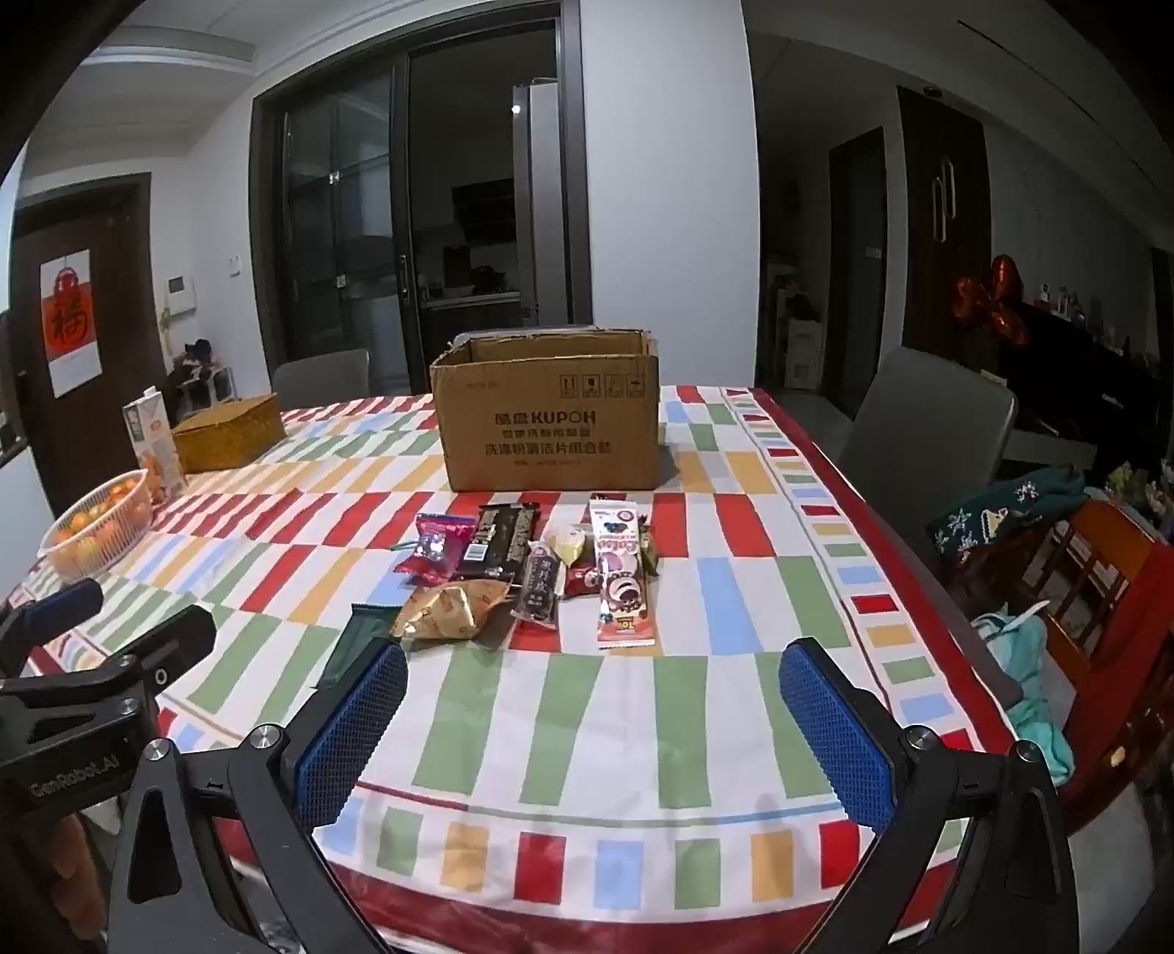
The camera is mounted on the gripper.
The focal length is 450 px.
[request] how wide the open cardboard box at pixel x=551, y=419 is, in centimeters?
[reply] 23.6 centimeters
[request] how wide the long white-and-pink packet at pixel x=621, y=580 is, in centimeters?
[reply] 3.4 centimeters
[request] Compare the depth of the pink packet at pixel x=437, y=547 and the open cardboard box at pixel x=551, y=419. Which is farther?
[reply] the open cardboard box
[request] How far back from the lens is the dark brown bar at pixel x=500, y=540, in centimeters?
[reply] 39.7 centimeters
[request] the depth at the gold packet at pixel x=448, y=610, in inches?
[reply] 11.9 inches
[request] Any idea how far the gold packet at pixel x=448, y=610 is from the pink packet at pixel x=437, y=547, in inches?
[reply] 3.4 inches
